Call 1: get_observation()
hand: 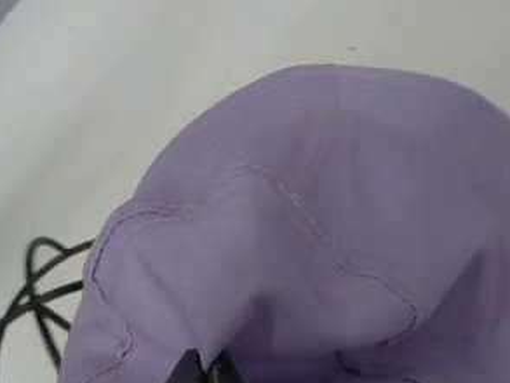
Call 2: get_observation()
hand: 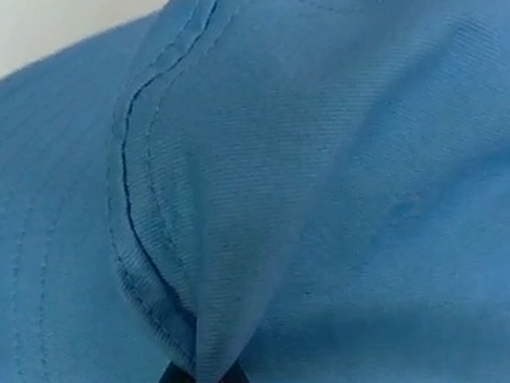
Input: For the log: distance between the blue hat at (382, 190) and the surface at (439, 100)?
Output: 30 mm
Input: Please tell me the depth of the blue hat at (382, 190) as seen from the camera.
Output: 182 mm
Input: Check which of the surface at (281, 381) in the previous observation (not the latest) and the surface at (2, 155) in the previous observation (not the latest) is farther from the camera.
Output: the surface at (2, 155) in the previous observation (not the latest)
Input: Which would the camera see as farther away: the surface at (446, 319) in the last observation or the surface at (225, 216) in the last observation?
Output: the surface at (446, 319) in the last observation
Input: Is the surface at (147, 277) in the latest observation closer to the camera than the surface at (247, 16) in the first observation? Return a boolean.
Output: true
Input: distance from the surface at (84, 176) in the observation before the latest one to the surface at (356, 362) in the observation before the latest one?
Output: 540 mm
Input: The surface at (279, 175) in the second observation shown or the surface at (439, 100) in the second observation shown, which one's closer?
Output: the surface at (279, 175) in the second observation shown
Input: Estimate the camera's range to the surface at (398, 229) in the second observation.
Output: 185 mm
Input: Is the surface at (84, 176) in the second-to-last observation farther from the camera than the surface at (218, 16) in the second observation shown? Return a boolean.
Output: true
